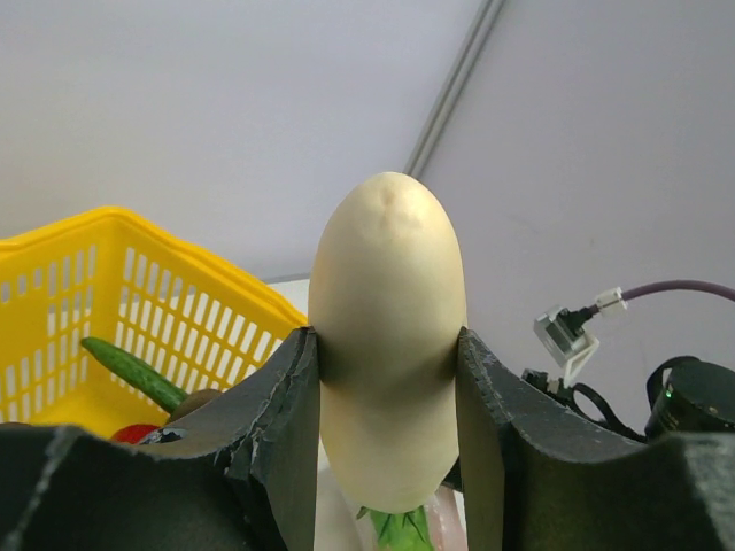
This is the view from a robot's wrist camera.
**Estimate how far from the lens the green cucumber at (132, 373) is. Measure in m. Answer in JSON.**
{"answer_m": 0.569}

